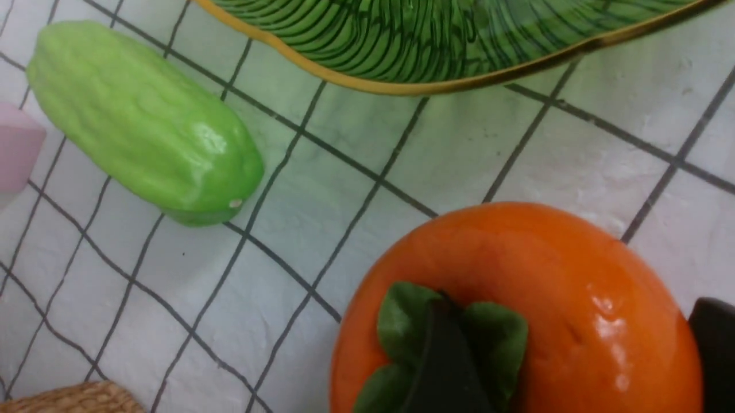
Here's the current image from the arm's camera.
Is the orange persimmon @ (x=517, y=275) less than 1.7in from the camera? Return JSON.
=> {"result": false}
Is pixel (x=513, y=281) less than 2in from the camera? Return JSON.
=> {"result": false}
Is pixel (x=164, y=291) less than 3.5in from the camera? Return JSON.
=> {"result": false}
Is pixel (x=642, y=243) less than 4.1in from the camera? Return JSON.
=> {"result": false}
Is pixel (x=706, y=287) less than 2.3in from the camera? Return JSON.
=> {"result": false}
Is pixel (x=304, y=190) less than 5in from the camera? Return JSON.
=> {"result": false}
